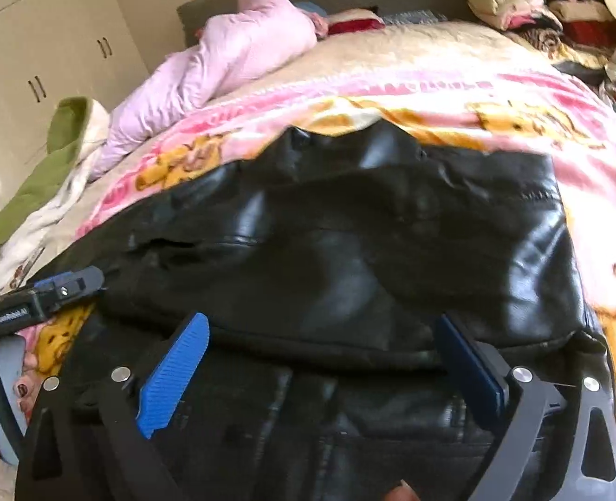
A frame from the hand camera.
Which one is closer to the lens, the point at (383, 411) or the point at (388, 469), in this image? point at (388, 469)
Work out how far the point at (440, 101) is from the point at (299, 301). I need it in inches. 15.8
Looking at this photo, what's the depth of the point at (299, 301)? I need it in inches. 7.7
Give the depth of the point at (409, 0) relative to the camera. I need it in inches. 45.7
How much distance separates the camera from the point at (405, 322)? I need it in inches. 6.4
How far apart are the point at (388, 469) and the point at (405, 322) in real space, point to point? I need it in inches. 3.5
